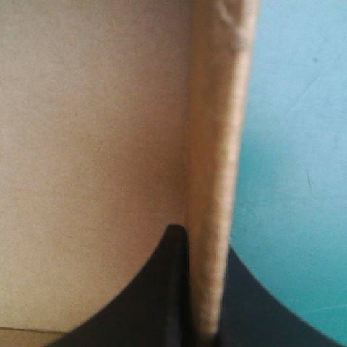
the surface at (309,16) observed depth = 6 inches
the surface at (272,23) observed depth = 6 inches
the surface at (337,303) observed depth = 7 inches
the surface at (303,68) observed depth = 6 inches
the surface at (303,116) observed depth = 6 inches
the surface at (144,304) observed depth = 3 inches
